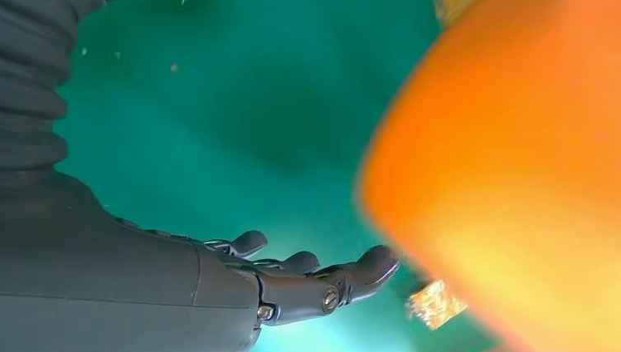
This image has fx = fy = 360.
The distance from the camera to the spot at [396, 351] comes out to fifty-four centimetres.
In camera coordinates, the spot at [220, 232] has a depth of twenty-seven centimetres.
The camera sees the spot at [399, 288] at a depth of forty-two centimetres.
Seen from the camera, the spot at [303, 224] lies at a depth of thirty centimetres.
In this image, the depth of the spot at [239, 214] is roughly twenty-seven centimetres.
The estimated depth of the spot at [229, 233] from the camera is twenty-seven centimetres.
